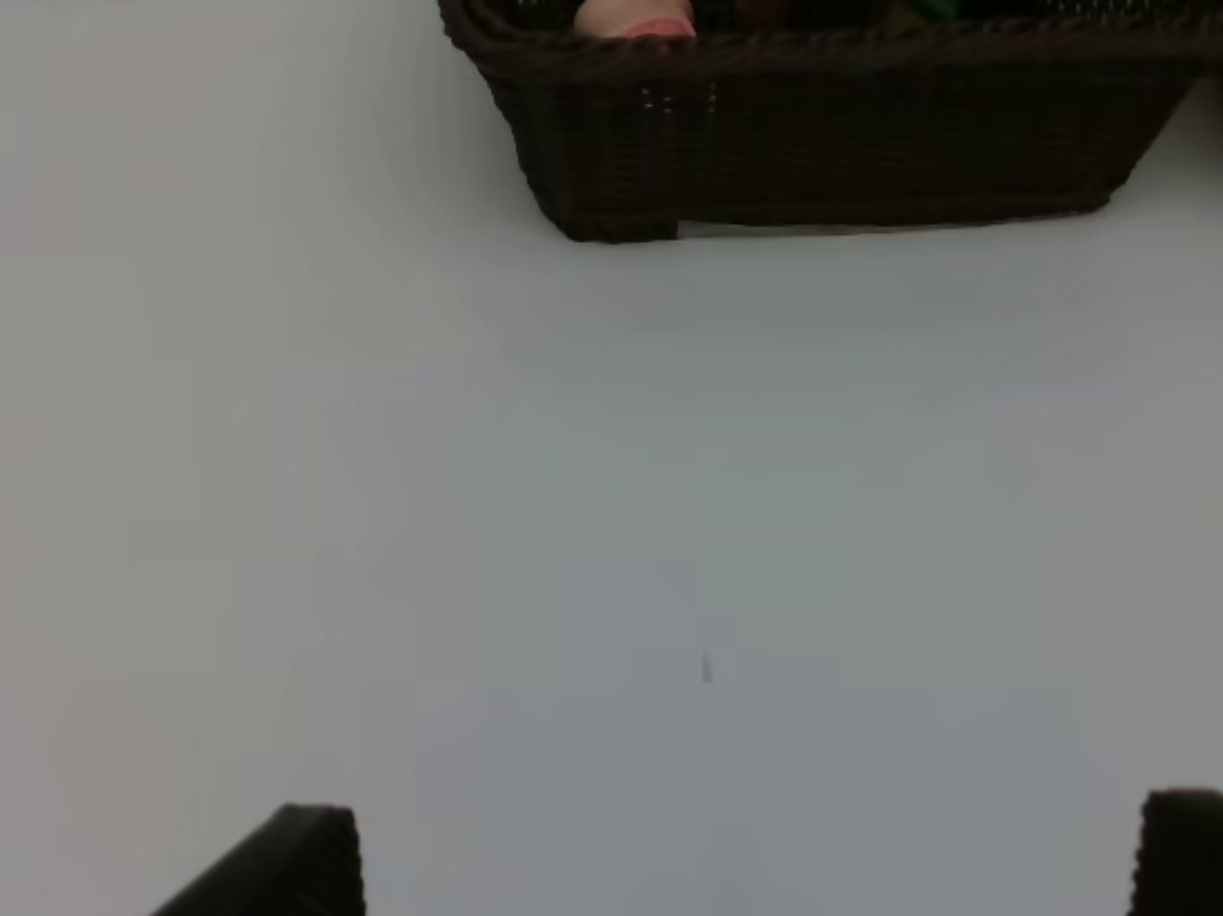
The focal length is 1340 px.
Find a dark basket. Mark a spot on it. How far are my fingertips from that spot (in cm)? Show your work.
Where the fingertips would meet: pixel (747, 840), depth ≈ 12.4 cm
Dark basket: pixel (854, 127), depth ≈ 50.8 cm
Forward = object depth − fingertip depth = 50.8 − 12.4 = 38.4 cm
Right of the fingertips ≈ 5.1 cm
Down from the fingertips ≈ -17.4 cm
Distance = √(forward² + right² + down²) = √(38.4² + 5.1² + (-17.4)²) = 42.5 cm
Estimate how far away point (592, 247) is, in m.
0.564
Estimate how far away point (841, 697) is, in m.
0.439
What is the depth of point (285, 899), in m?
0.104
